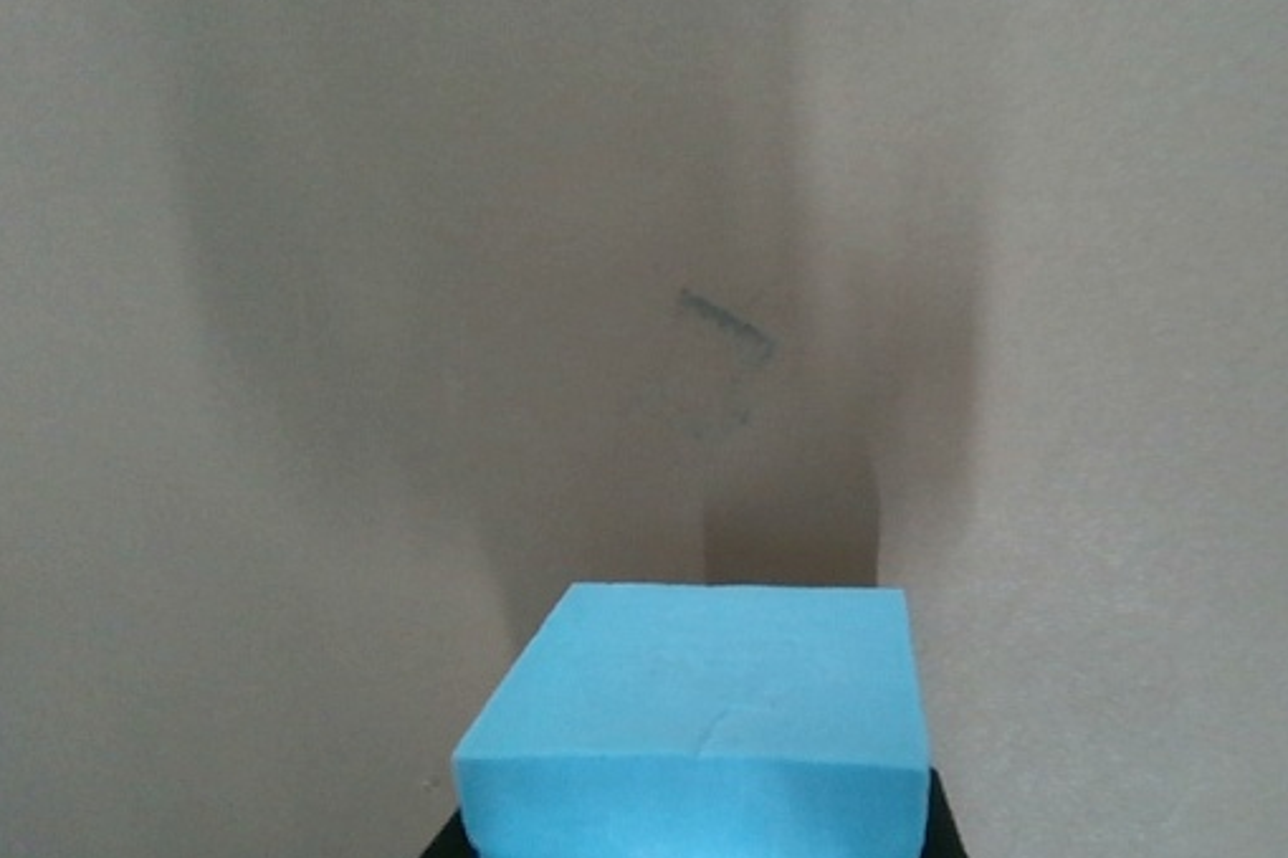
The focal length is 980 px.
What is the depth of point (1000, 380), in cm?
17.8
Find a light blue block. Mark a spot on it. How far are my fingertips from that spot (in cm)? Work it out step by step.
Where the fingertips would meet: at (710, 850), depth ~ 16.4 cm
Light blue block: at (694, 765), depth ~ 11.8 cm
Forward = object depth - fingertip depth = 11.8 - 16.4 = -4.6 cm
Right of the fingertips ~ 0.1 cm
Down from the fingertips ~ -2.8 cm
Distance = sqrt(forward**2 + right**2 + down**2) = sqrt((-4.6)**2 + 0.1**2 + (-2.8)**2) = 5.4 cm
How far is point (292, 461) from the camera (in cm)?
19.4
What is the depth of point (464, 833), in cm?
13.2
